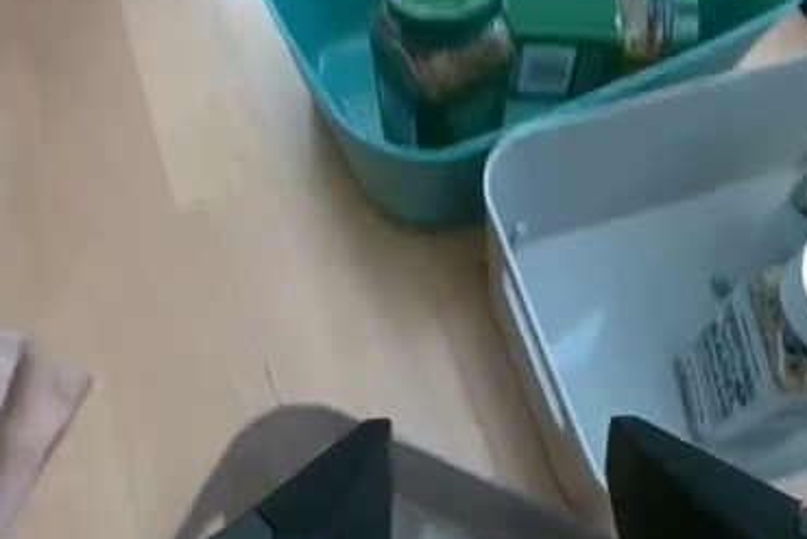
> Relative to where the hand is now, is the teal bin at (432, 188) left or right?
left
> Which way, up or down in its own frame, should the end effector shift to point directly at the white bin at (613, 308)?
down
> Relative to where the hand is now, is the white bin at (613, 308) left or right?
right
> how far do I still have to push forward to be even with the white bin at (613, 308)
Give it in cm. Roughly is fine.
19 cm
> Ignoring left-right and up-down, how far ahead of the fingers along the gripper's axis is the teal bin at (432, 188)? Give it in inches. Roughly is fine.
7 in
